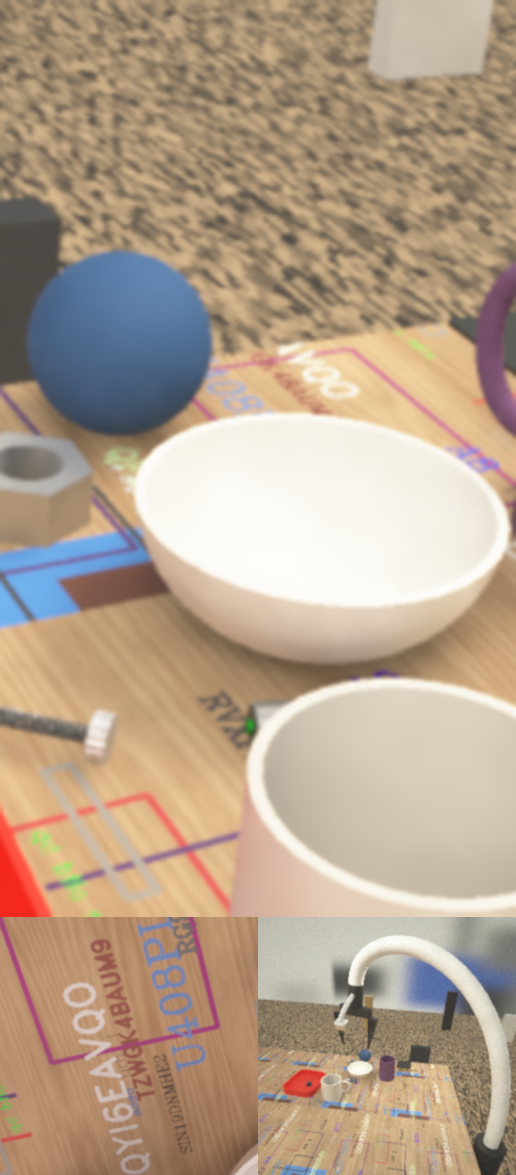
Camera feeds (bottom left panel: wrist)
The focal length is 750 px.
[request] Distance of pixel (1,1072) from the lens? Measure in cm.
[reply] 38 centimetres
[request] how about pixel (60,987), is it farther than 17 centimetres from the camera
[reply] Yep
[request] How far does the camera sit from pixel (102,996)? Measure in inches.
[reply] 14 inches
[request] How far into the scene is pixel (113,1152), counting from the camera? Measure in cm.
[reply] 40 centimetres
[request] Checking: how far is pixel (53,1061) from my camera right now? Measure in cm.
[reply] 37 centimetres
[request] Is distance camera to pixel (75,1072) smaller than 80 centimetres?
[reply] Yep
